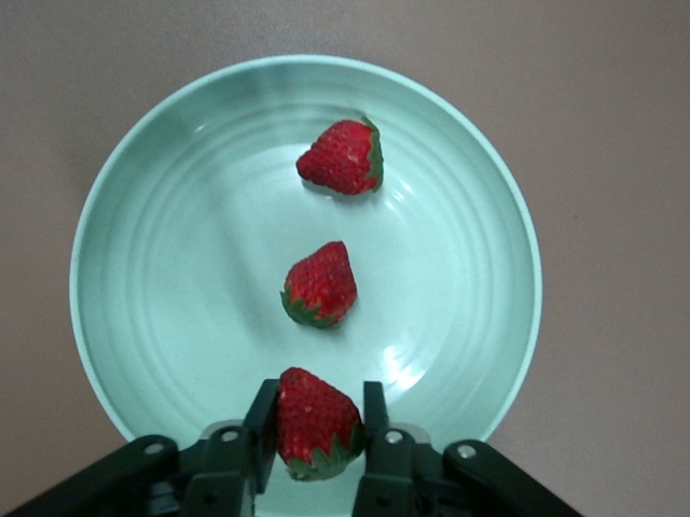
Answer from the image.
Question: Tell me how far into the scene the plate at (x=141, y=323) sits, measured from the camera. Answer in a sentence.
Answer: Along the camera's viewing axis, the plate at (x=141, y=323) is 190mm out.

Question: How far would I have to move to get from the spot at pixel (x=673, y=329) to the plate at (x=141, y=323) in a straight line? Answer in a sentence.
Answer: The distance of the spot at pixel (x=673, y=329) from the plate at (x=141, y=323) is about 257mm.

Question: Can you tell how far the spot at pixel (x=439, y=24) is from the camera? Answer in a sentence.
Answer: From where the picture was taken, the spot at pixel (x=439, y=24) is about 192mm away.

